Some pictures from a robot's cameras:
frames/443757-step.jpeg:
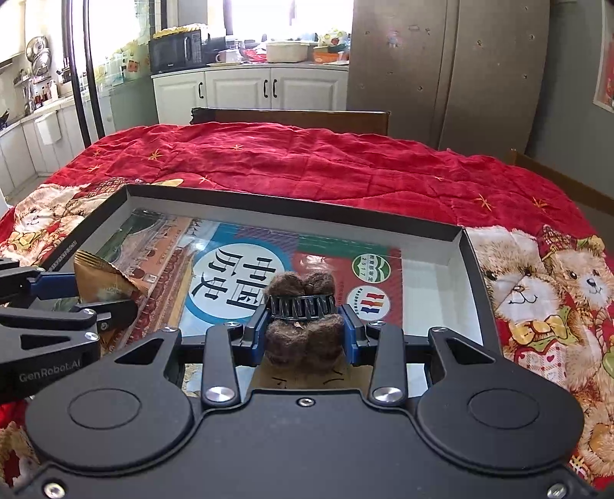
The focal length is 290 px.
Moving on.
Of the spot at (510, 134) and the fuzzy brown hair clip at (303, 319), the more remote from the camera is the spot at (510, 134).
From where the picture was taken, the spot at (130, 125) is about 170.6 centimetres away.
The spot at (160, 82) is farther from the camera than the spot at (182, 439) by 155.3 centimetres.
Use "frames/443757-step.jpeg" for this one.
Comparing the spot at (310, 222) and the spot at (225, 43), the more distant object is the spot at (225, 43).
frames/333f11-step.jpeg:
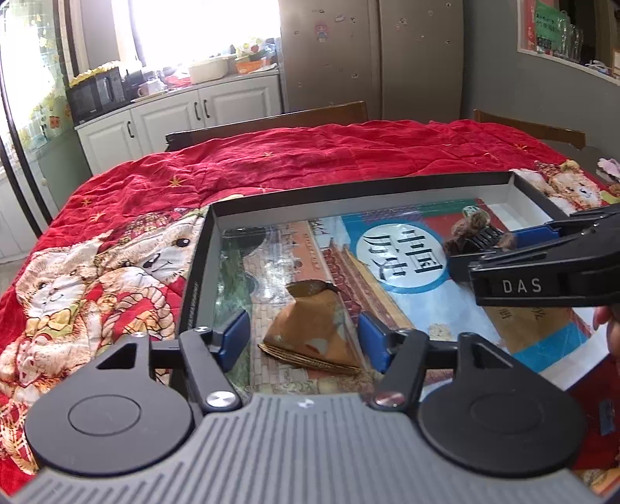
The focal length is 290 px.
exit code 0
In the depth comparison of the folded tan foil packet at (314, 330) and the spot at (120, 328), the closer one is the folded tan foil packet at (314, 330).
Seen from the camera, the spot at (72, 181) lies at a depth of 148.0 centimetres.
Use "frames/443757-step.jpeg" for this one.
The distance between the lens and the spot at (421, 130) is 114.4 centimetres.
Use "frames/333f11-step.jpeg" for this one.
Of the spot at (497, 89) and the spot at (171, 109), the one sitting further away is the spot at (171, 109).
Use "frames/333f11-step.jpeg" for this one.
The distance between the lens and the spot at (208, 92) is 140.2 centimetres.
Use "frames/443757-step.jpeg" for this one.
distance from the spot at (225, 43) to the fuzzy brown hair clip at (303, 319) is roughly 213.7 centimetres
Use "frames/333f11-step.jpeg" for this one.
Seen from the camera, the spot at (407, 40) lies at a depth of 102.8 centimetres.
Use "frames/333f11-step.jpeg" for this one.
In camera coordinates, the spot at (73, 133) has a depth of 141.7 centimetres.
